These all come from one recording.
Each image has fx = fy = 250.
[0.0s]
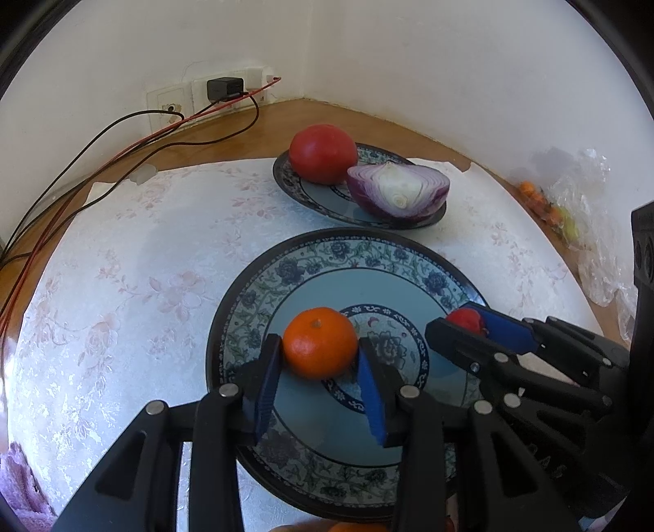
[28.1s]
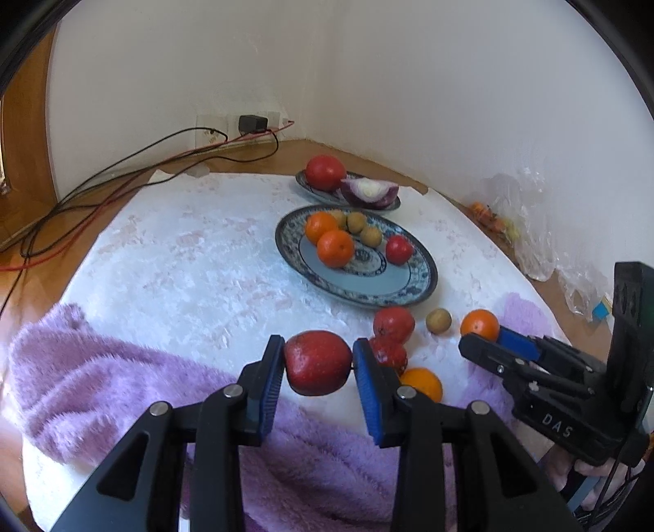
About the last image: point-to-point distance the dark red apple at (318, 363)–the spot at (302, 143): 761mm.
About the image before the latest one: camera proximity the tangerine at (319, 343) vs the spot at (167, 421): The spot at (167, 421).
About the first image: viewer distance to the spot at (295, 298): 149mm.
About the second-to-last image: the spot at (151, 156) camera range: 275mm.
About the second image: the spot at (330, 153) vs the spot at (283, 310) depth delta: 457mm.
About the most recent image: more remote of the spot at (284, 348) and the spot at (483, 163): The spot at (483, 163).
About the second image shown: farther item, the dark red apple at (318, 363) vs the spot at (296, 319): The spot at (296, 319).
